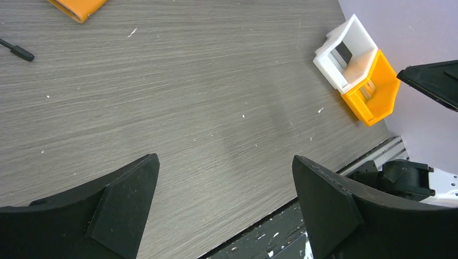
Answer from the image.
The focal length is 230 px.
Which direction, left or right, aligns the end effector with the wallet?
Left.
